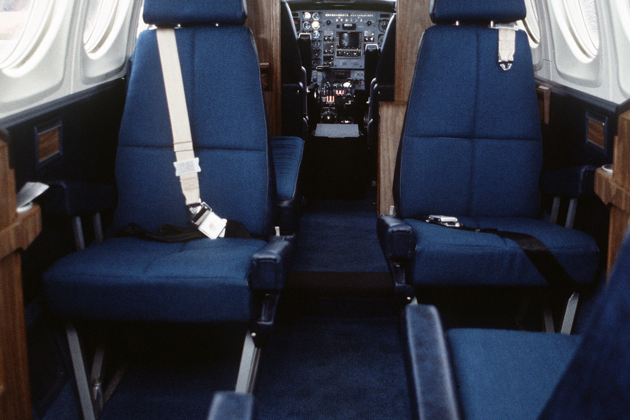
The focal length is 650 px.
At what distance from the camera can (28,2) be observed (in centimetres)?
294

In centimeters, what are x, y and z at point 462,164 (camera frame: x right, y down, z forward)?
(67, -21, 297)

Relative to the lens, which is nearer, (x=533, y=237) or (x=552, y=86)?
(x=533, y=237)

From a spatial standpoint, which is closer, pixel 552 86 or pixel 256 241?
pixel 256 241

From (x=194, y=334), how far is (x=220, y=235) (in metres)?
0.74

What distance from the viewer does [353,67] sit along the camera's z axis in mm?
7685

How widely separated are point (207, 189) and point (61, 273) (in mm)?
715

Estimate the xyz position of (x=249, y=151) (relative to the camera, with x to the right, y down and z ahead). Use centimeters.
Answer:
(-28, -24, 271)

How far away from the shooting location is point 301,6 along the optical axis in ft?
24.3

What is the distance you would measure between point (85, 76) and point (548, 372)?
256 centimetres

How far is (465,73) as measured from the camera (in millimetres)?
2898

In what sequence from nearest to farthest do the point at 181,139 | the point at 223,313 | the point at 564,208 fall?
the point at 223,313 < the point at 181,139 < the point at 564,208

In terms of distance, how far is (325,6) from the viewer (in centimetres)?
740

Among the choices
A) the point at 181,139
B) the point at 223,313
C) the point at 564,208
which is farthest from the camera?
the point at 564,208

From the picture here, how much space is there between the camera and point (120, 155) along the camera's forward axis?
2.76 metres

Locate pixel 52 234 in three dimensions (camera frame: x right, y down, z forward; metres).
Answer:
(-1.05, 0.10, 2.60)

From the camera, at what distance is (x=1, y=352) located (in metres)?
1.91

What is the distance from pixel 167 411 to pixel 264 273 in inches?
33.0

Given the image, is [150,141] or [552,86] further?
[552,86]

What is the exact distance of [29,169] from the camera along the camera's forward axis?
239 cm

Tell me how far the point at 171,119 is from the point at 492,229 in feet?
4.60

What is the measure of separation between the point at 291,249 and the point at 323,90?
196 inches

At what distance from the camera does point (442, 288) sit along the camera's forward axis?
3384mm
